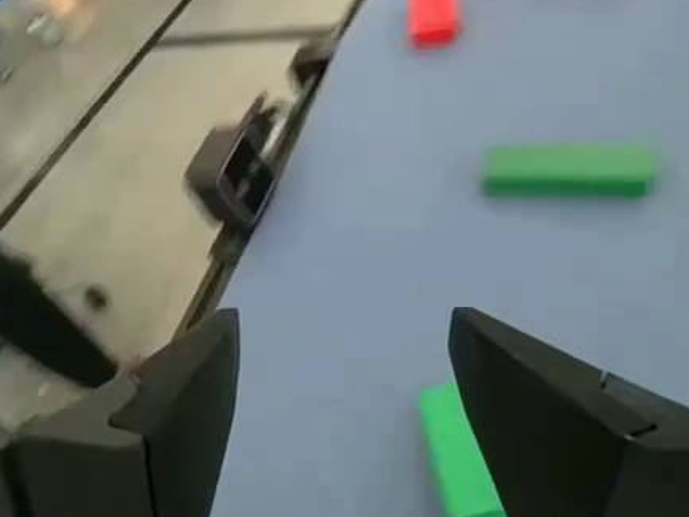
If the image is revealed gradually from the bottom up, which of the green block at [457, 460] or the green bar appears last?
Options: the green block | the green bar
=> the green bar
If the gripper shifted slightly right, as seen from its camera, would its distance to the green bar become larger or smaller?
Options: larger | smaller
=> smaller
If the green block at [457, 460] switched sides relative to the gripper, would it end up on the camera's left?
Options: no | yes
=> yes
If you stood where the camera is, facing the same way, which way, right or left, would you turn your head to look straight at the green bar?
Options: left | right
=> right
